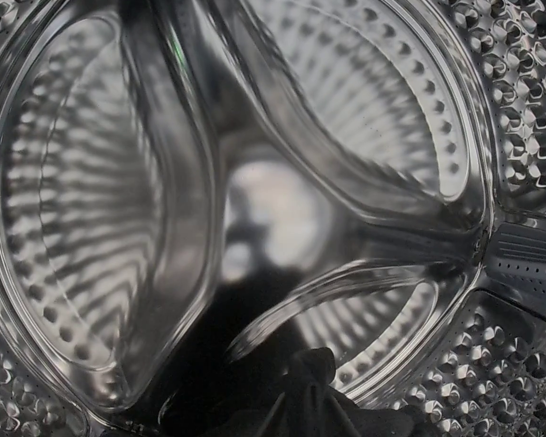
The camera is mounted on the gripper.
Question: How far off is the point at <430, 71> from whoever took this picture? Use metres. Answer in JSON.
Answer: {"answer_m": 0.21}

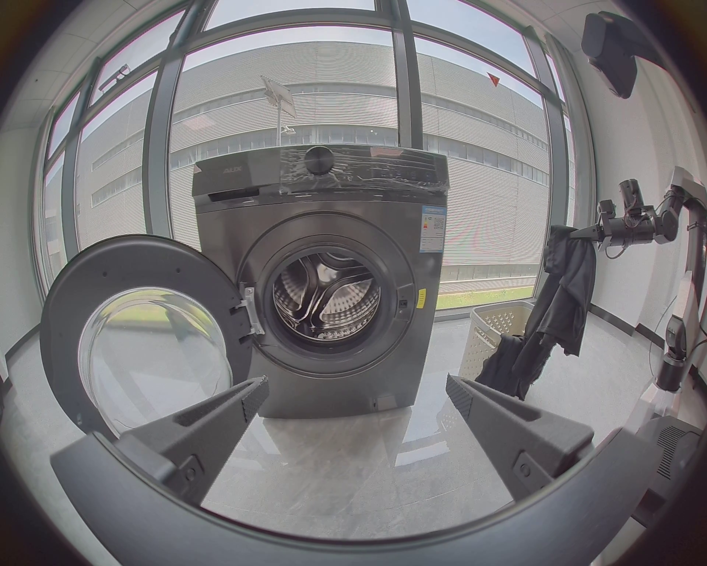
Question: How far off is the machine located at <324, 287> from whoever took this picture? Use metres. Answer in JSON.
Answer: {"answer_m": 0.47}

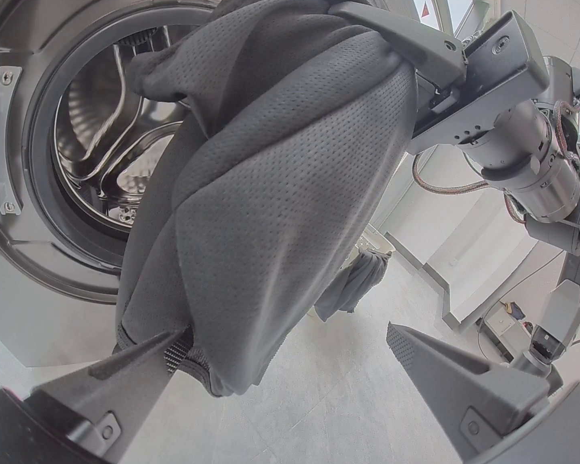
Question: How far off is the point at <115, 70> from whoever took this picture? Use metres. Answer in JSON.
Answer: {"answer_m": 0.24}

